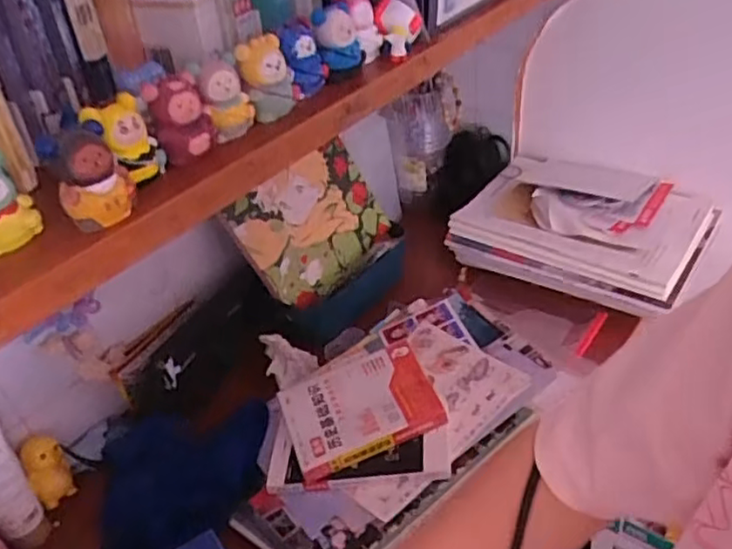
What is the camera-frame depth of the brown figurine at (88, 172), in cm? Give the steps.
Opposite edges: (72, 127), (109, 227)
Actual size across the line of sight: about 6.0 cm
Size in pixels = sqrt((109 - 72)^2 + (227 - 127)^2) = 107 px
Focal length: about 660 px
Depth = focal length * actual size / size in pixels = 660 * 6.0 / 107 = 37.0 cm
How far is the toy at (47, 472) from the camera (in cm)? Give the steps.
Opposite edges: (25, 439), (58, 506)
Actual size across the line of sight: about 7.4 cm
Size in pixels = sqrt((58 - 25)^2 + (506 - 439)^2) = 75 px
Depth = focal length * actual size / size in pixels = 660 * 7.4 / 75 = 65.1 cm
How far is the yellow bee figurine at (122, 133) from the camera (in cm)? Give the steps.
Opposite edges: (105, 105), (146, 182)
Actual size across the line of sight: about 5.3 cm
Size in pixels = sqrt((146 - 105)^2 + (182 - 105)^2) = 87 px
Depth = focal length * actual size / size in pixels = 660 * 5.3 / 87 = 40.2 cm
